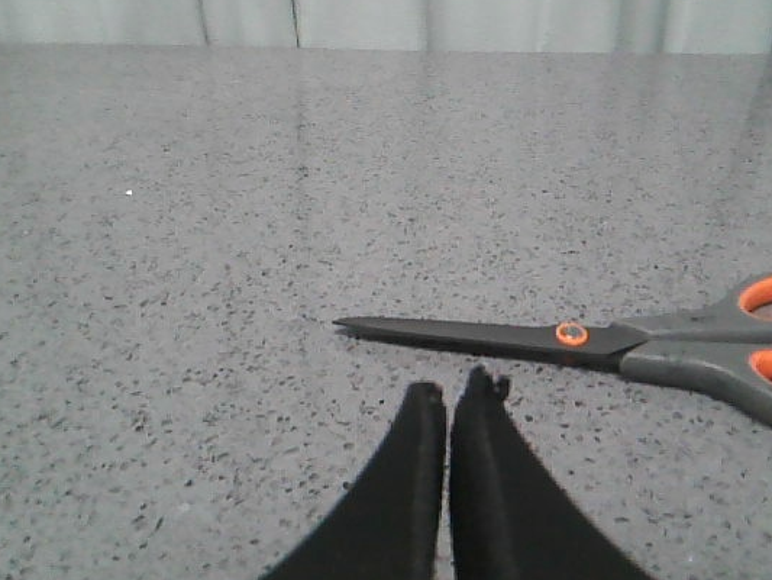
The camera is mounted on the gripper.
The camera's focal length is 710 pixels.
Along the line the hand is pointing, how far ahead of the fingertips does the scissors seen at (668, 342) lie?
11.0 centimeters
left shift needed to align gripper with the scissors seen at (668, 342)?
no
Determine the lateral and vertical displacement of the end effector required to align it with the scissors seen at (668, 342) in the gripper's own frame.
right by 7.3 centimeters and down by 4.6 centimeters
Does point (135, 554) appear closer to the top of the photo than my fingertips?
no
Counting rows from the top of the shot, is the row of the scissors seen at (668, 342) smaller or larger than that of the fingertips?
smaller
